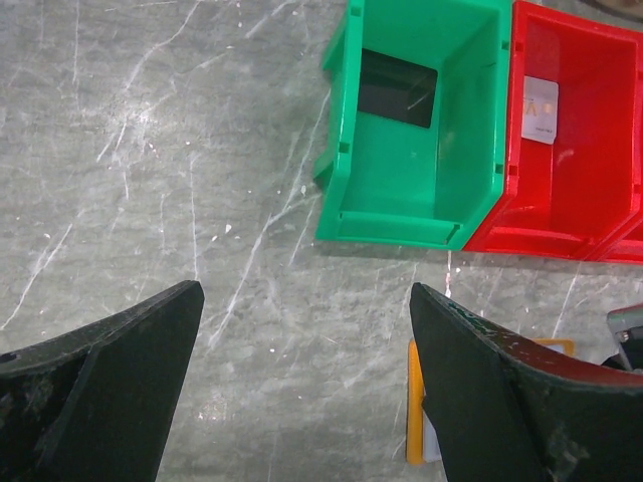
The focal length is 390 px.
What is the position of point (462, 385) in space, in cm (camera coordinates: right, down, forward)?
(3.5, 3.5, 9.7)

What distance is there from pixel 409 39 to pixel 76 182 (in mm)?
276

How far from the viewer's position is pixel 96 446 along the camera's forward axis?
0.081 m

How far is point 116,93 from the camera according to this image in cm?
29.0

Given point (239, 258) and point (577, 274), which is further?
point (577, 274)

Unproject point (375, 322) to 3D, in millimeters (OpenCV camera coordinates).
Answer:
(46, 67, 330)

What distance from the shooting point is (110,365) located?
0.086 meters

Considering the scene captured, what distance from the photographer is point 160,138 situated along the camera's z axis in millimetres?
296

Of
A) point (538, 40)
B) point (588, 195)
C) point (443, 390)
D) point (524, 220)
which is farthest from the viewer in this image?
point (524, 220)

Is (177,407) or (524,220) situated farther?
(524,220)

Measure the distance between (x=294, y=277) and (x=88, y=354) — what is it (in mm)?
239

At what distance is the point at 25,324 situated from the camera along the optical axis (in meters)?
0.273

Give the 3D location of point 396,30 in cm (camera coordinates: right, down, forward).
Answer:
(5.8, -16.4, 30.1)

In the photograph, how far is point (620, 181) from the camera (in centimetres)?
30.4

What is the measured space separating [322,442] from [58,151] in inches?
11.80

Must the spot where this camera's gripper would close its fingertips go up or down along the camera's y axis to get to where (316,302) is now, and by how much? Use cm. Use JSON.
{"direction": "down", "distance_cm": 2.9}

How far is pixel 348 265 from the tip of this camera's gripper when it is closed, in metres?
0.178

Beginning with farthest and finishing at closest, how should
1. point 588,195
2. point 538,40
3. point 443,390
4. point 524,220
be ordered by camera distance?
point 524,220 → point 588,195 → point 538,40 → point 443,390

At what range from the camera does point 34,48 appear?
279 millimetres

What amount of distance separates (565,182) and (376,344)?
0.230 meters

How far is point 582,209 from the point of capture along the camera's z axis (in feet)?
1.112

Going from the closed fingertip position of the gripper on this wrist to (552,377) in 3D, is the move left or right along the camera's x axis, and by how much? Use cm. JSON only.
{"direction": "right", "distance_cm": 3.7}

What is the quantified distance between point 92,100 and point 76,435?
28.2 cm

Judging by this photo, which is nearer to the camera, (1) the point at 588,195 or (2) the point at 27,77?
(2) the point at 27,77

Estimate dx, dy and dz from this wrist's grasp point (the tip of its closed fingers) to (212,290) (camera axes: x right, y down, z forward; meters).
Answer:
(-0.084, 0.017, 0.153)

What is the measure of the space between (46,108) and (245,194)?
15.3 centimetres

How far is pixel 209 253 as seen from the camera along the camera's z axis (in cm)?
30.2
